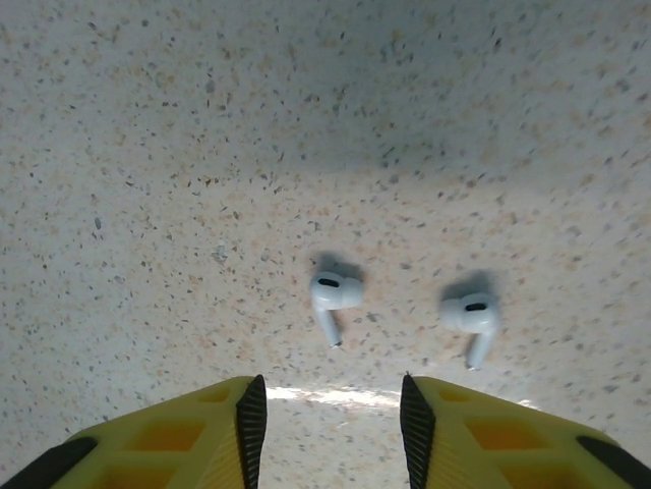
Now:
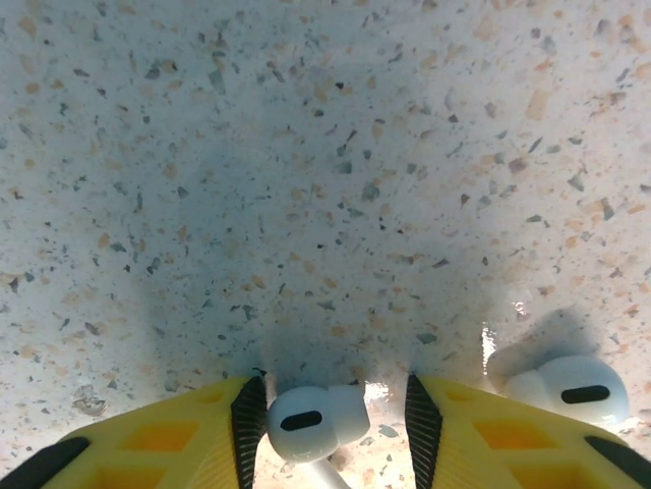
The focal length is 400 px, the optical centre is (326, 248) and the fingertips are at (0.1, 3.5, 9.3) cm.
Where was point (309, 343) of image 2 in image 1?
[342, 252]
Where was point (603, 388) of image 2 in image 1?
[485, 304]
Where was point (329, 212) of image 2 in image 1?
[371, 184]
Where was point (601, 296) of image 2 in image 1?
[505, 267]
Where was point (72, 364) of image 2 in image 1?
[219, 231]
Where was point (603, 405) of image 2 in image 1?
[483, 314]
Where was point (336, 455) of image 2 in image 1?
[339, 316]
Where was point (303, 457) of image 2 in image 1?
[321, 301]
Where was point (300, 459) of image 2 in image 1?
[321, 304]
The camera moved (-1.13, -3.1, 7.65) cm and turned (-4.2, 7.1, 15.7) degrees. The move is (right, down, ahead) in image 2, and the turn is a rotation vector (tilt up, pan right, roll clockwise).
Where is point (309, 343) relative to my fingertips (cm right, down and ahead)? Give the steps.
Same point in image 1: (342, 252)
Lens distortion: small
Corrected for the turn = (342, 252) rotated by (4.2, -7.1, -15.7) degrees = (289, 225)
Shift in y = 225 − 343 = -118 px
Pixels from centre = 225 − 248 = -23 px
Depth = (focal length × move down − pixels from centre × move ahead) / shift = (400 × (-3.1) − (-23) × 7.65) / (-118) = (-1240 − (-175.95)) / (-118) = -1064.05 / (-118) = 9.0 cm
Right of the camera = (x − centre x) × depth / focal length = (309 − 326) × 9.0 / 400 = -0.4 cm
Down from the camera = (y − centre y) × depth / focal length = (343 − 248) × 9.0 / 400 = 2.1 cm
Offset = (right, down, depth) − fingertips = (-0.4, 2.1, 9.0) − (0.1, 3.5, 9.3) = (-0.5, -1.4, -0.3) cm
If I closed now, would that point be between the fingertips? maybe
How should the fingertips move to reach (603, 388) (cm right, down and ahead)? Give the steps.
Same point in image 1: (485, 304)
Lens distortion: small
Corrected for the turn = (485, 304) rotated by (4.2, -7.1, -15.7) degrees = (435, 237)
Shift in x = 435 − 603 = -168 px
Pixels from centre = 435 − 326 = 109 px
Depth = (focal length × move right − pixels from centre × move ahead) / shift = (400 × (-1.13) − 109 × 7.65) / (-168) = (-452 − 833.85) / (-168) = -1285.85 / (-168) = 7.7 cm
Right of the camera = (x − centre x) × depth / focal length = (603 − 326) × 7.7 / 400 = 5.3 cm
Down from the camera = (y − centre y) × depth / focal length = (388 − 248) × 7.7 / 400 = 2.7 cm
Offset = (right, down, depth) − fingertips = (5.3, 2.7, 7.7) − (0.1, 3.5, 9.3) = (5.2, -0.8, -1.6) cm
If I closed now, would that point be between the fingertips? no
